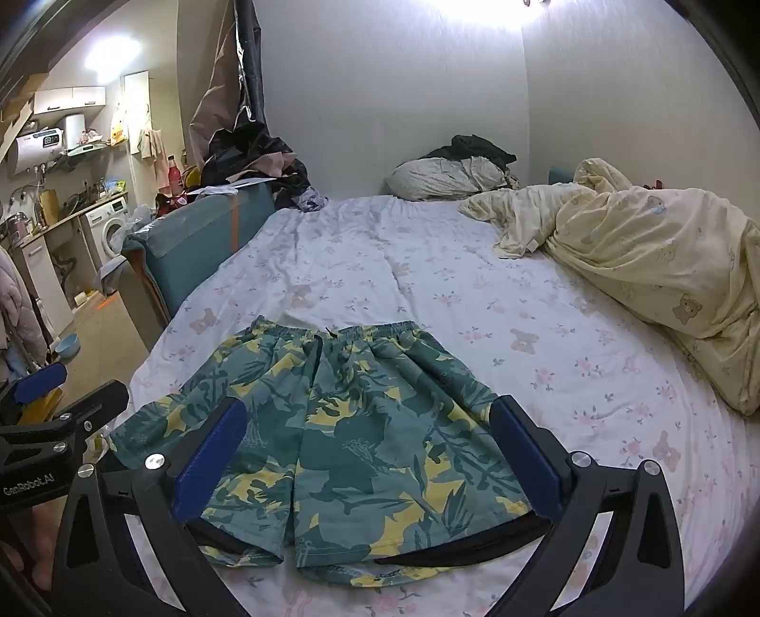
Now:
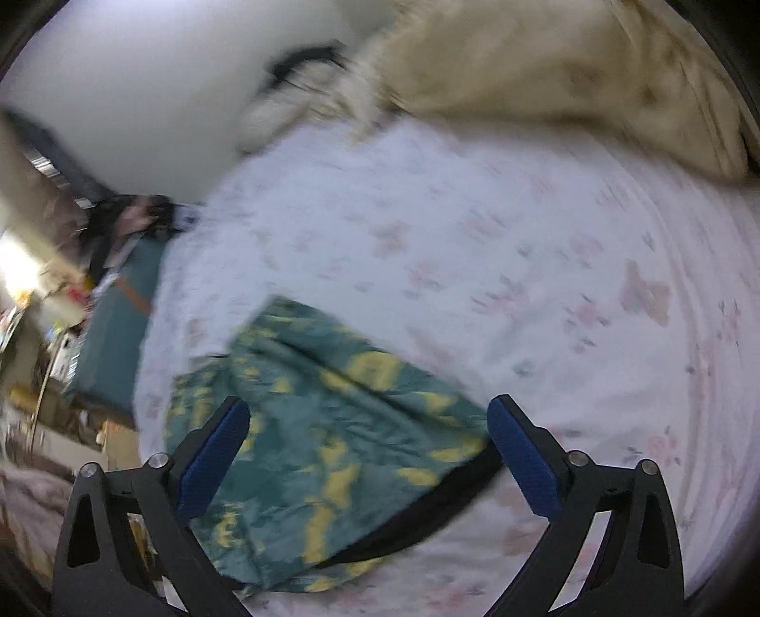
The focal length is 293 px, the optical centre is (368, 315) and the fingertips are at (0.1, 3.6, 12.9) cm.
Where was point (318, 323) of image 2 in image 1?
[455, 364]
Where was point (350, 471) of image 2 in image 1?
[450, 485]
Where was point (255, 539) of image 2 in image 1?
[305, 510]
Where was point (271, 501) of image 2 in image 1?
[351, 482]
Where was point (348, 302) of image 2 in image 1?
[481, 363]
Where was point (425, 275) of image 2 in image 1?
[545, 379]
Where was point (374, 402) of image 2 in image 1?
[491, 442]
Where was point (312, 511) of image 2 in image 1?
[401, 506]
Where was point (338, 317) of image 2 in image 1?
[469, 370]
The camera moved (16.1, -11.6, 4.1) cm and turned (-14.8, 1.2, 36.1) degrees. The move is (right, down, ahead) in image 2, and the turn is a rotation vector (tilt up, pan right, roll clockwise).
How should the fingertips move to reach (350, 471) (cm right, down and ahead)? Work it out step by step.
Same point in image 1: (450, 485)
Lens distortion: too large to triangulate
Depth by eye ≈ 24.7 cm
Right of the camera ≈ -1.7 cm
Down from the camera ≈ 14.6 cm
From the fingertips = (right, down, depth) - fingertips = (-1.7, 14.6, 24.7) - (0.1, 3.6, 12.9) = (-1.8, 11.0, 11.8) cm
Between the fingers? no
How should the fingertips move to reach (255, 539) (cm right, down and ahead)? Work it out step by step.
Same point in image 1: (305, 510)
Lens distortion: too large to triangulate
Depth by eye ≈ 22.8 cm
Right of the camera ≈ -12.2 cm
Down from the camera ≈ 24.2 cm
From the fingertips = (right, down, depth) - fingertips = (-12.2, 24.2, 22.8) - (0.1, 3.6, 12.9) = (-12.3, 20.6, 9.9) cm
Between the fingers? no
